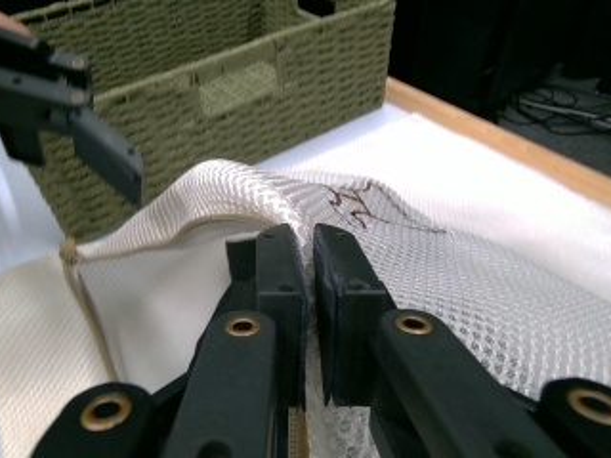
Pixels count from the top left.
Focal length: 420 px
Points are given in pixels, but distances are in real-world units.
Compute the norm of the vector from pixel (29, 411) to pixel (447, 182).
366 millimetres
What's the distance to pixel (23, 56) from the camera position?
162 millimetres
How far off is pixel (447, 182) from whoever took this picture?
386 millimetres
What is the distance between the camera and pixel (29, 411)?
240 millimetres
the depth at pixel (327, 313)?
83 millimetres
